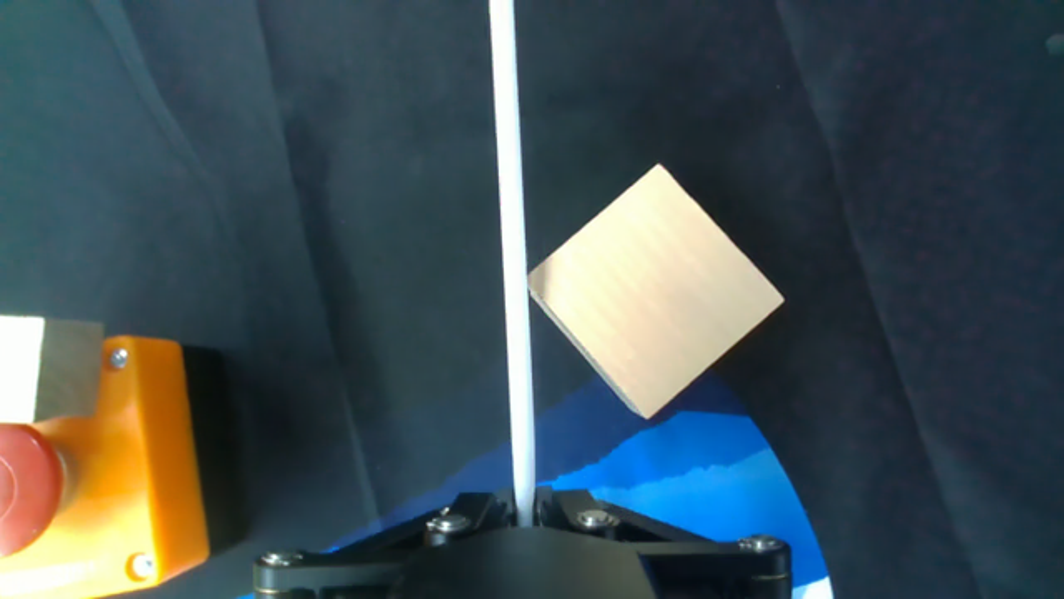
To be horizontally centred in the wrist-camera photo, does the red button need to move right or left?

Right

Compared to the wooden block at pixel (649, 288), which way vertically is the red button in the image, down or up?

Down

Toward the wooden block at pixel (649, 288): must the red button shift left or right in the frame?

Right

